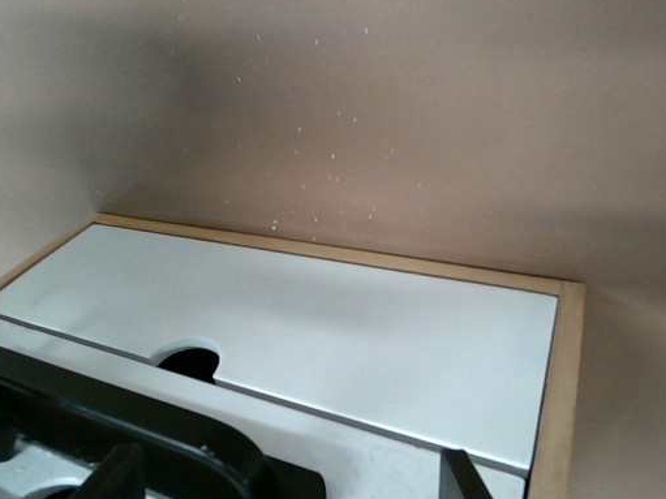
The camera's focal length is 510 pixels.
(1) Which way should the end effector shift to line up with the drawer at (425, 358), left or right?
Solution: Easy: right.
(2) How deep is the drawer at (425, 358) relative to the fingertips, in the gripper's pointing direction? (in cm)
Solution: Roughly 6.5 cm.
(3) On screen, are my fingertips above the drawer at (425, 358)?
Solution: No.
